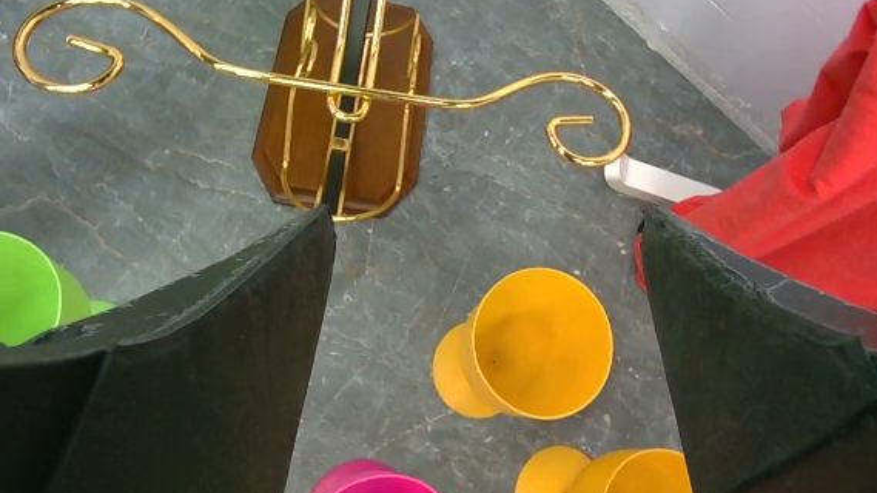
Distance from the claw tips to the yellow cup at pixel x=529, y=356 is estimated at 306 millimetres.
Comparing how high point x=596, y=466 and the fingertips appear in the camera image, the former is lower.
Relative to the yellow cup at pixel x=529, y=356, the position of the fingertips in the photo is higher.
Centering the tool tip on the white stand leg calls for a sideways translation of 138 millimetres right.
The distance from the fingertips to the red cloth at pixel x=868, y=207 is 319 millimetres.
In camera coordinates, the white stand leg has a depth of 568 millimetres.
